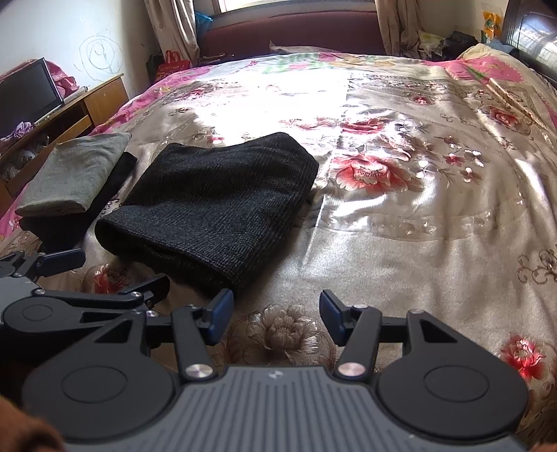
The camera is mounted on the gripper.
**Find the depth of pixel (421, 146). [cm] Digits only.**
36

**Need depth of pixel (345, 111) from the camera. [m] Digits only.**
0.48

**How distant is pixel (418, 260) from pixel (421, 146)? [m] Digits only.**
0.24

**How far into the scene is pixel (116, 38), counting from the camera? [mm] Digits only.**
1535

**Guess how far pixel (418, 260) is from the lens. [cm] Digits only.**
22

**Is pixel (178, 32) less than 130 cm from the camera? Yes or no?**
No.

